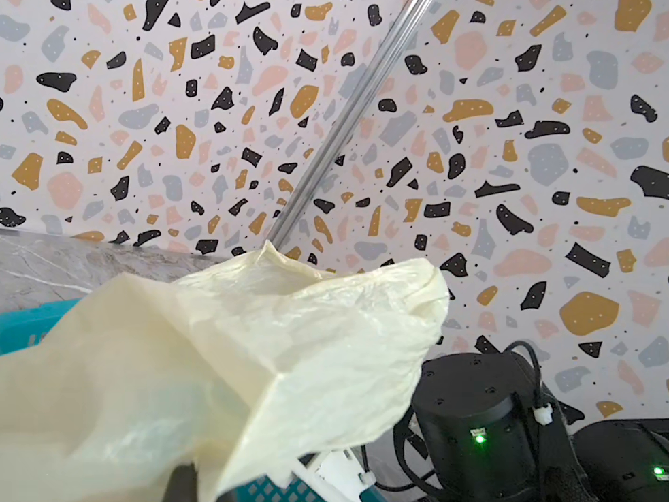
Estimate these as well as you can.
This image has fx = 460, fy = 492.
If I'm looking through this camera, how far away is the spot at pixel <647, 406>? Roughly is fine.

0.77 meters from the camera.

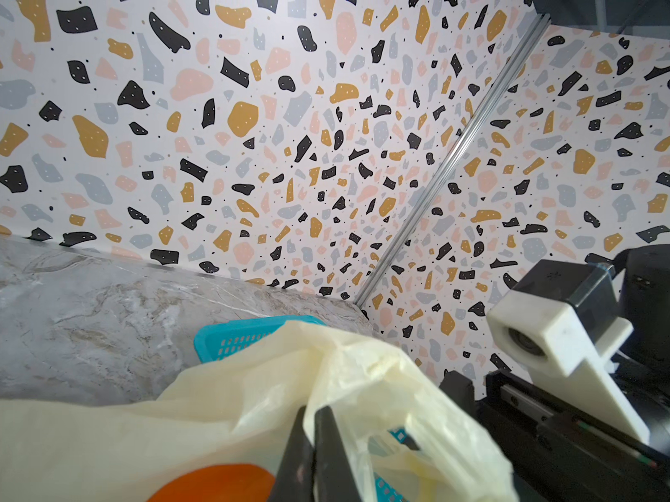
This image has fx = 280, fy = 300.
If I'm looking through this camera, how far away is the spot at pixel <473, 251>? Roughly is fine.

0.85 meters from the camera.

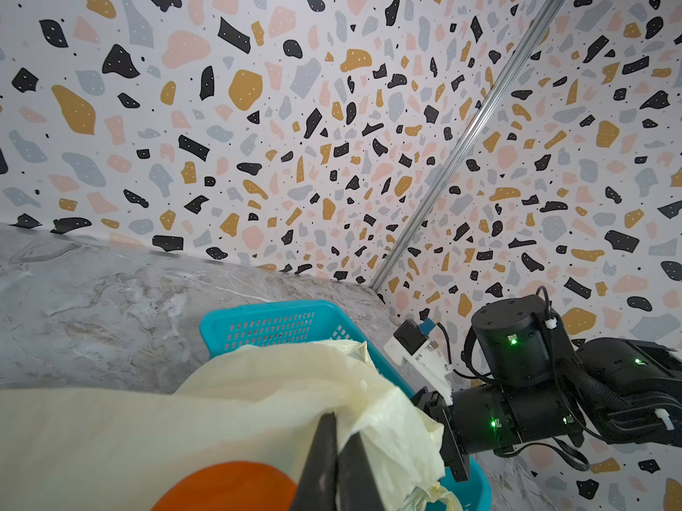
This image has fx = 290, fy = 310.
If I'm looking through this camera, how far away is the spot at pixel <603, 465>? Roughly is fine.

0.58 meters from the camera.

